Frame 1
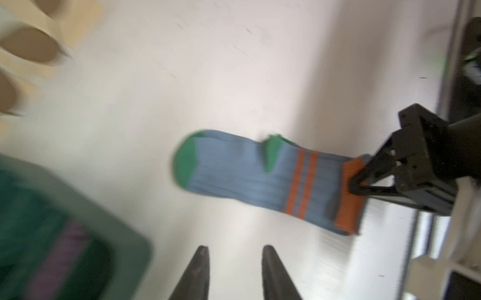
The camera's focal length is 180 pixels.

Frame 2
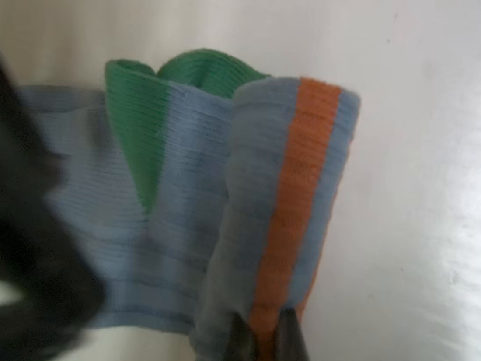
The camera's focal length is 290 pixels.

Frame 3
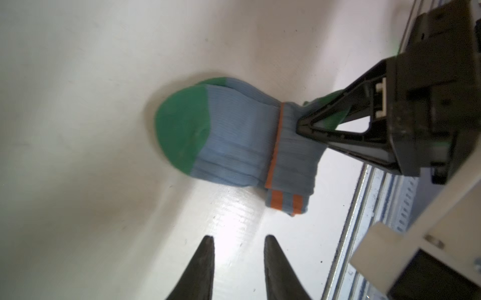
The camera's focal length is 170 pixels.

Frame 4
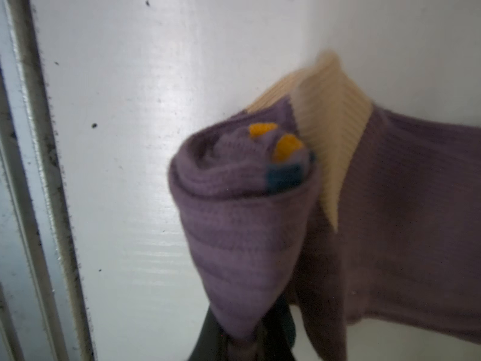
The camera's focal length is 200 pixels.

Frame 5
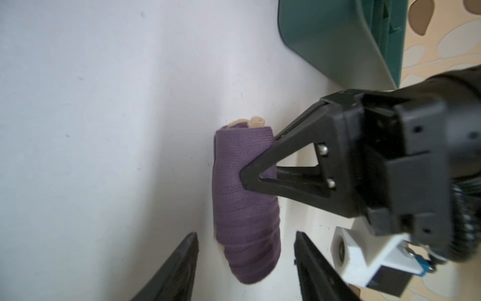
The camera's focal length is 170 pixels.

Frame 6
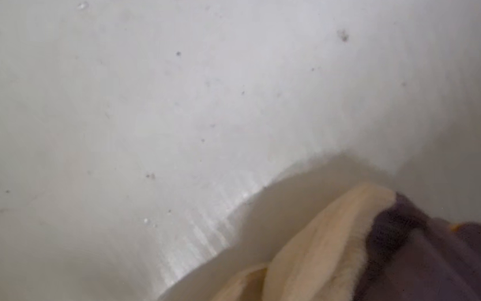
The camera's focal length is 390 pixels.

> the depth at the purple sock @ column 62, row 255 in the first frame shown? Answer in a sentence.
The purple sock @ column 62, row 255 in the first frame shown lies at roughly 20.7 centimetres from the camera.
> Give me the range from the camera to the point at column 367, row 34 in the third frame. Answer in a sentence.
Seen from the camera, the point at column 367, row 34 in the third frame lies at a depth of 24.5 centimetres.
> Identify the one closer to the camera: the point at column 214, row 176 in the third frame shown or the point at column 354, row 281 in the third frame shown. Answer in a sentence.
In the depth comparison of the point at column 214, row 176 in the third frame shown and the point at column 354, row 281 in the third frame shown, the closer one is the point at column 214, row 176 in the third frame shown.
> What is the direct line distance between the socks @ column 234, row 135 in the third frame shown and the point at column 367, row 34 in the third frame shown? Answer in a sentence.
Measured point to point, the socks @ column 234, row 135 in the third frame shown and the point at column 367, row 34 in the third frame shown are 25.6 centimetres apart.
